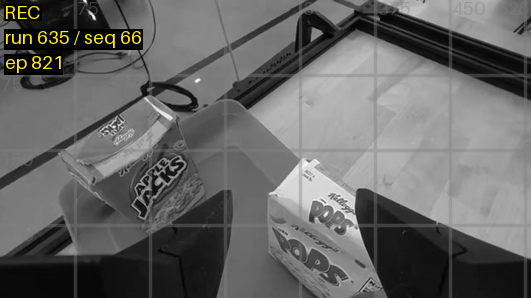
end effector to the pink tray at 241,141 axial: 21.2 centimetres.
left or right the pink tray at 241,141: Left.
